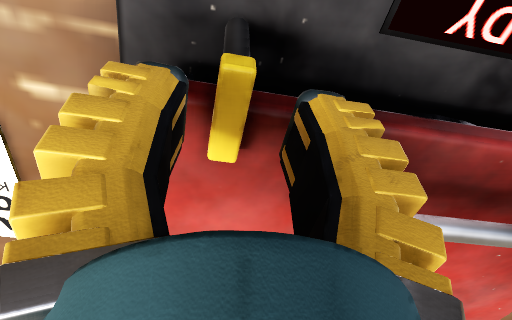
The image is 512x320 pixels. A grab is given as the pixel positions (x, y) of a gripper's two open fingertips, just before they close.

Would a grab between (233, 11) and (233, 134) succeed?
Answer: No

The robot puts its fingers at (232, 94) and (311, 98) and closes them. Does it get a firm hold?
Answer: No

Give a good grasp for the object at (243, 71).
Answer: [[187, 99], [270, 112]]

